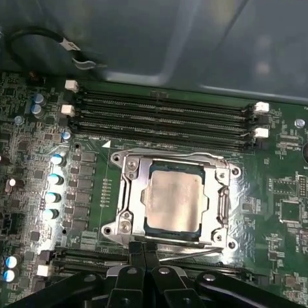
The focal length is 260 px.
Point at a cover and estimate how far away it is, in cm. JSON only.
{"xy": [132, 190], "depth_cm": 19.4}
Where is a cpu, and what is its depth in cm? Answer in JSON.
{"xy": [175, 200], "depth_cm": 19.1}
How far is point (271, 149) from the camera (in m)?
0.207
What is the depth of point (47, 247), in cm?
19.1
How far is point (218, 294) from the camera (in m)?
0.102
